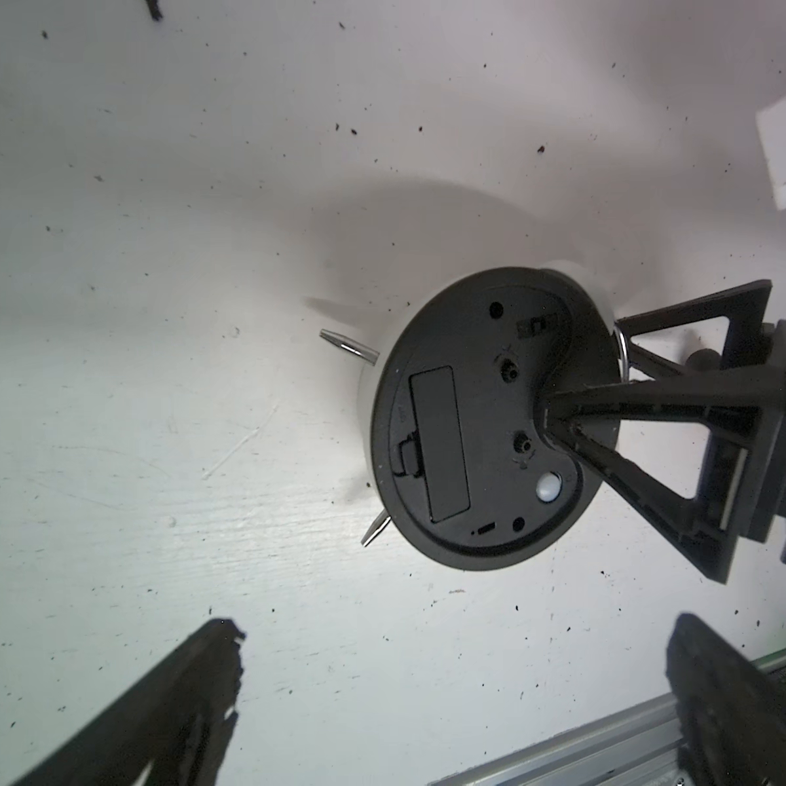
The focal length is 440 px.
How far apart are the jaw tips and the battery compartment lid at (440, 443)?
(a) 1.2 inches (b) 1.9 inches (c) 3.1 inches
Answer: c
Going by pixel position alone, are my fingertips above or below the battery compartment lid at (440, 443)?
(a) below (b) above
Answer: a
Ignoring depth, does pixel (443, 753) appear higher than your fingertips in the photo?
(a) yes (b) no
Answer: b
